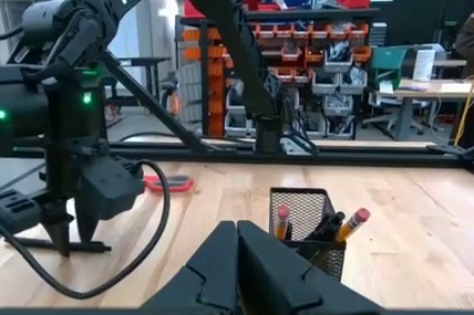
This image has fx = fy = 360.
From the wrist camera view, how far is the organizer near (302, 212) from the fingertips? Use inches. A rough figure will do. 10 in.
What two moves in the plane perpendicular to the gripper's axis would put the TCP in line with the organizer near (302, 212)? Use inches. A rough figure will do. 3 in to the right, 4 in down.
